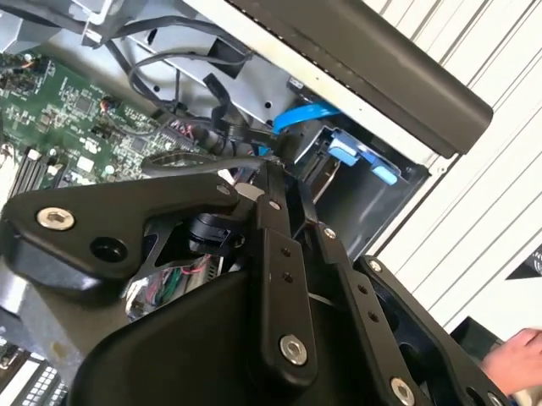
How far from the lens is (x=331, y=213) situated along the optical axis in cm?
28.4

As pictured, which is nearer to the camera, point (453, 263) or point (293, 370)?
point (293, 370)

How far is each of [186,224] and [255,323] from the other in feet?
0.151

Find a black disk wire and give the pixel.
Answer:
(194,162)

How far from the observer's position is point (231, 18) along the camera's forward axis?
0.512ft

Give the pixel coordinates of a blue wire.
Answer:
[306, 113]

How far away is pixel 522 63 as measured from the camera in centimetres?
32.4

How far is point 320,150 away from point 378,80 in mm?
48

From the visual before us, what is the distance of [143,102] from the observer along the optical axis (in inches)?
12.52

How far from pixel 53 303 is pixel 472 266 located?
464 millimetres

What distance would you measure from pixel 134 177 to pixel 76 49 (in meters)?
0.126

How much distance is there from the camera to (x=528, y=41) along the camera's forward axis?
1.037 ft

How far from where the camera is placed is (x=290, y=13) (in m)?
0.156

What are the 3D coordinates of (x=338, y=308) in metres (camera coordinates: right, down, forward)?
(0.019, 0.030, 0.094)

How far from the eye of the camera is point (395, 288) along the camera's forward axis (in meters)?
0.113

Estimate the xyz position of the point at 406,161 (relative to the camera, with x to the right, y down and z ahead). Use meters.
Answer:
(0.082, -0.024, 0.199)

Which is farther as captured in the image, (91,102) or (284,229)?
(91,102)

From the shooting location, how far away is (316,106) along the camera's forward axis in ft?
0.593

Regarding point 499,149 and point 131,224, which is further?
point 499,149
